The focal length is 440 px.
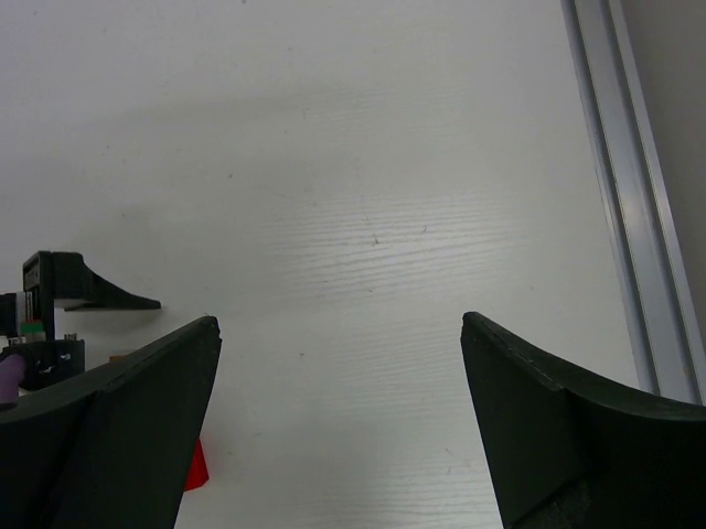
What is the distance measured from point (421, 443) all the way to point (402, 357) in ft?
0.200

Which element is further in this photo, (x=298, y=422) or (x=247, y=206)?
(x=247, y=206)

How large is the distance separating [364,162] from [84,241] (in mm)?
222

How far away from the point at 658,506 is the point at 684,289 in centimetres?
35.1

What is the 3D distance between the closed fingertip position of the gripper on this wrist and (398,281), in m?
0.179

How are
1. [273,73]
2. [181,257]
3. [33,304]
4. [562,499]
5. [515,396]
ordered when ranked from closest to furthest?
1. [562,499]
2. [515,396]
3. [33,304]
4. [181,257]
5. [273,73]

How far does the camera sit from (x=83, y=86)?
34.9cm

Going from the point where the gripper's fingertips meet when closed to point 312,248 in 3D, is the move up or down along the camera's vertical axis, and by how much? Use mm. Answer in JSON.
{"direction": "up", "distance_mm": 34}

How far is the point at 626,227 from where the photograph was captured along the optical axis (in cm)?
33.7

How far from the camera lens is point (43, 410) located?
71 millimetres

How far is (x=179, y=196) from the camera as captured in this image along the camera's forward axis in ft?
1.097

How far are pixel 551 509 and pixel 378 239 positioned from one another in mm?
256

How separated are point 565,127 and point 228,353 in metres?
0.312

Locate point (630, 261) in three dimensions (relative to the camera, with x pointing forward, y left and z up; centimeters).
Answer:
(33.6, -21.4, 0.5)

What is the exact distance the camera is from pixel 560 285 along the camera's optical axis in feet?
1.057

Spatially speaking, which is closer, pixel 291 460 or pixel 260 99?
pixel 291 460

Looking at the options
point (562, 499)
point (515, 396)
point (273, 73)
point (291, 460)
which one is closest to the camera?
point (562, 499)

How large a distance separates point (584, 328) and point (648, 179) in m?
0.137

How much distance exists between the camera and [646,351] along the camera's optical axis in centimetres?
32.5

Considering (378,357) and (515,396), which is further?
(378,357)

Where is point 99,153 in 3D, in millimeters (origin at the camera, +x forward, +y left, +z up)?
(340, 201, 90)

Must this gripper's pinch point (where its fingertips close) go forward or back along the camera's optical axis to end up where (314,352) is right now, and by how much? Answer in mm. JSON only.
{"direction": "forward", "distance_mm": 167}

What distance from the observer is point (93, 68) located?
352 mm

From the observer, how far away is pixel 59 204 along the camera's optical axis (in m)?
0.333

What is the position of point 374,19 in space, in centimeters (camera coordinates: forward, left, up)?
(35.8, -1.6, 20.6)

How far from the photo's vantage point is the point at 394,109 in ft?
1.133

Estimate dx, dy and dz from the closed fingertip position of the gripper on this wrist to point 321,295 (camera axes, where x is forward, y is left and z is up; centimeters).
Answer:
(17.3, 2.0, -0.2)
